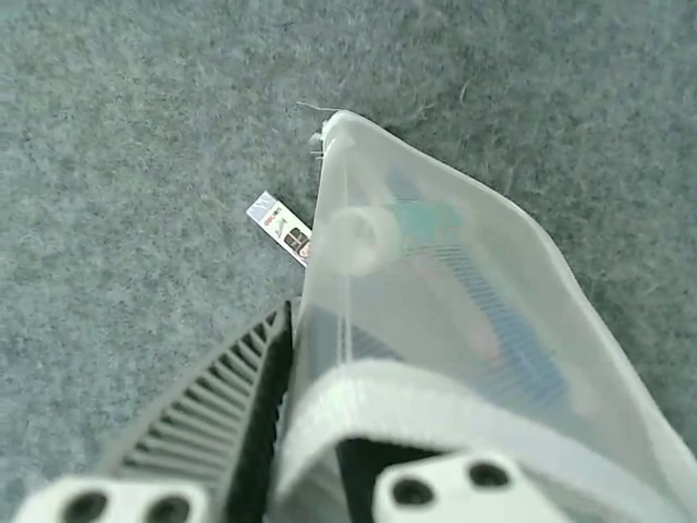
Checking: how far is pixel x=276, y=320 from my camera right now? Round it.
I'd estimate 13 cm.
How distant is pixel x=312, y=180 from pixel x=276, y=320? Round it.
About 17 cm apart.
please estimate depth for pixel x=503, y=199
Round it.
Depth: 29 cm.
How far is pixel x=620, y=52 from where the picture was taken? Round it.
31 cm, roughly.
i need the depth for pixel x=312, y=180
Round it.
Maybe 28 cm.
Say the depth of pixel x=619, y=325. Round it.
It's roughly 30 cm from the lens.
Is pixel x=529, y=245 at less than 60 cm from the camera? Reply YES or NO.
YES
